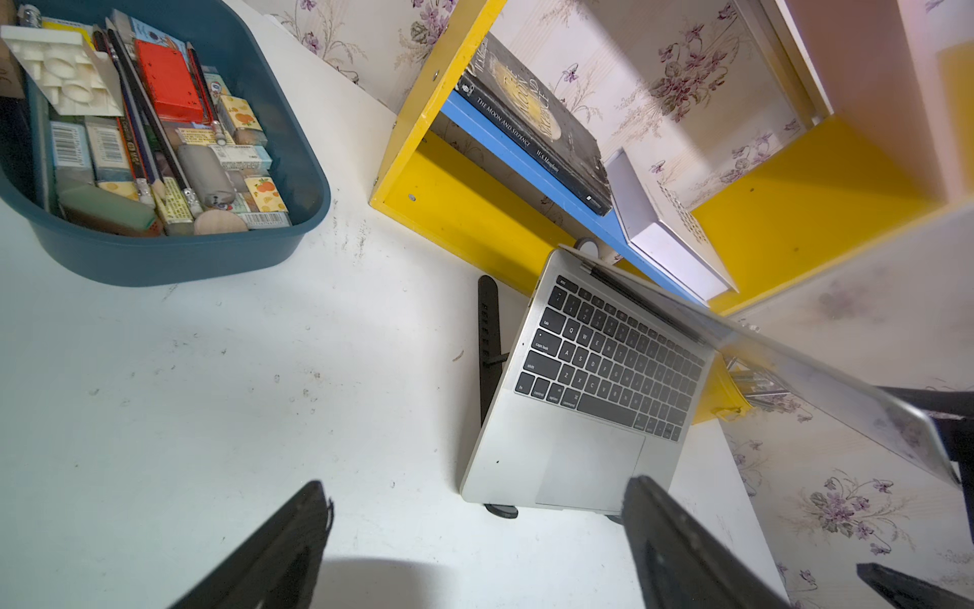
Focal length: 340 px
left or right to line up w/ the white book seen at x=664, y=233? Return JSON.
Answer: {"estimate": "right"}
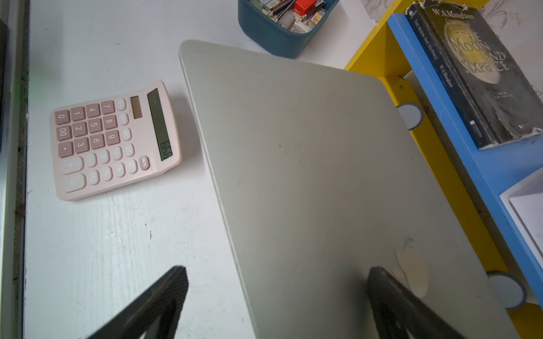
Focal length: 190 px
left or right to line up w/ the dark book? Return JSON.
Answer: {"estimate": "right"}
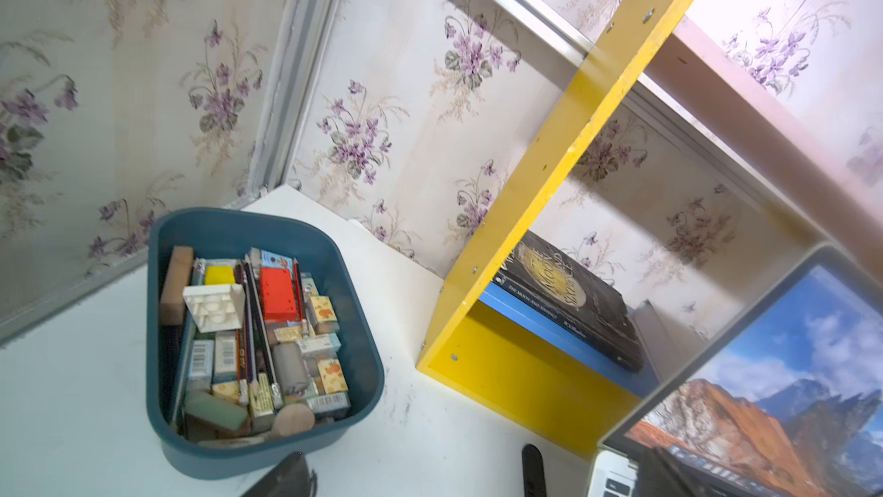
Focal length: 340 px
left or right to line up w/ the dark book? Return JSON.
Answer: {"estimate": "right"}
